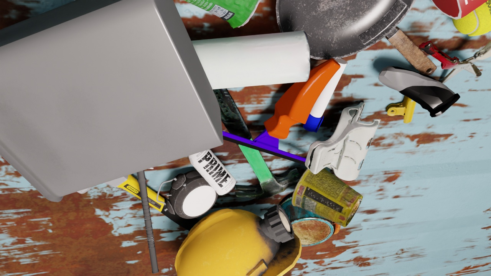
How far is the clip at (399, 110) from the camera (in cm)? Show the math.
Opposite edges: (386, 107), (411, 119)
Real size ≈ 5.2 cm
Apparent size = √((411 − 386)² + (119 − 107)²) = 28 px
Focal length ≈ 350 px
Distance = focal length × real size ÷ apparent size = 350 × 5.2 ÷ 28 = 65.0 cm
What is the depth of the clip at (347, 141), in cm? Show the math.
Opposite edges: (363, 102), (334, 174)
Real size ≈ 13.4 cm
Apparent size = √((363 − 334)² + (174 − 102)²) = 78 px
Distance = focal length × real size ÷ apparent size = 350 × 13.4 ÷ 78 = 60.1 cm
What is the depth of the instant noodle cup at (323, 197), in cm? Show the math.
Opposite edges: (298, 181), (358, 207)
Real size ≈ 12.5 cm
Apparent size = √((358 − 298)² + (207 − 181)²) = 65 px
Distance = focal length × real size ÷ apparent size = 350 × 12.5 ÷ 65 = 67.3 cm
